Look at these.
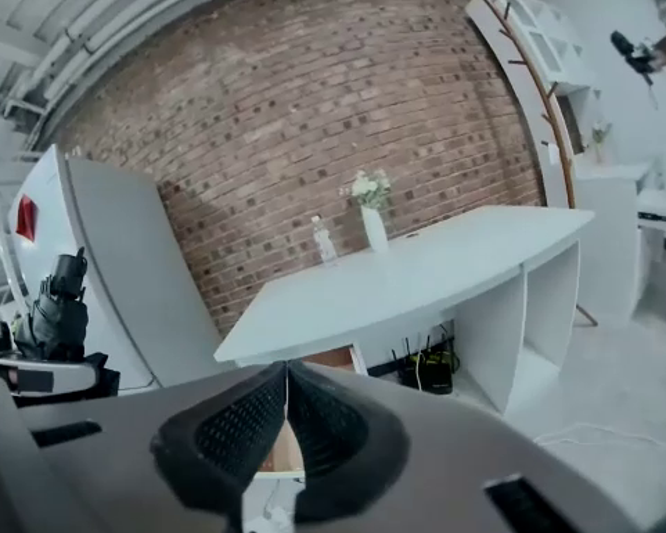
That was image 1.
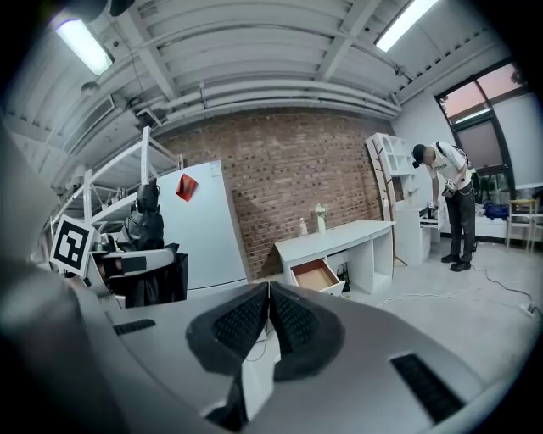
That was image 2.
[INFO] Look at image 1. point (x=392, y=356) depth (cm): 107.7
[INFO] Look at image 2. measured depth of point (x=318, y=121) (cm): 148.7
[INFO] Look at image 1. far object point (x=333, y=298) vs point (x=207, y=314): point (x=207, y=314)
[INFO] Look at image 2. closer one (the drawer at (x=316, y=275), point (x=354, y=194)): drawer at (x=316, y=275)
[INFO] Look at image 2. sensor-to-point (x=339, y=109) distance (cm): 153.2
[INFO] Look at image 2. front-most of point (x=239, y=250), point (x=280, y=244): point (x=239, y=250)
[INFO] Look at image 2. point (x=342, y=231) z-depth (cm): 121.8
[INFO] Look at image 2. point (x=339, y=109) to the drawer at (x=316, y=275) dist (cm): 239.9
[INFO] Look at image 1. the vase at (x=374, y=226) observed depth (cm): 82.7
